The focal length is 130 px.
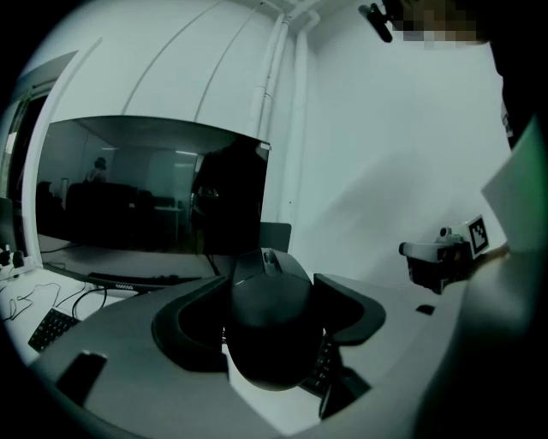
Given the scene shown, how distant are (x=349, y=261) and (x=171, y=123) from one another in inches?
31.15

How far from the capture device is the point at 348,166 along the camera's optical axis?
583mm

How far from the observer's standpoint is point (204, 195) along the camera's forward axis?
237mm

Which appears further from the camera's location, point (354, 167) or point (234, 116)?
point (354, 167)

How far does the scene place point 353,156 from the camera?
56.1cm

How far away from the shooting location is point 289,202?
0.53 metres

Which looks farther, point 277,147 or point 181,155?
point 277,147

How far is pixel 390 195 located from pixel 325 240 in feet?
1.28

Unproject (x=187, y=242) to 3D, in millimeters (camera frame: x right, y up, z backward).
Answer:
(-174, -51, -231)

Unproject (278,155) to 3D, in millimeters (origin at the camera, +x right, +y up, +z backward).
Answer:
(27, 300, -594)

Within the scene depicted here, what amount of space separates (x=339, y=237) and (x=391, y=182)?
0.35 metres

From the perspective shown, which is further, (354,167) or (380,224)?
(354,167)

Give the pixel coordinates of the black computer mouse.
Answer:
(267,330)

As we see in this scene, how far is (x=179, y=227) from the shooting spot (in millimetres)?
220

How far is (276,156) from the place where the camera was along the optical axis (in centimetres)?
59.7

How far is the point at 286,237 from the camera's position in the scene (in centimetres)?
49.0

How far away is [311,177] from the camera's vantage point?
739 millimetres

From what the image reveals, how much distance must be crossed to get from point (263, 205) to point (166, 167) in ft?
1.43
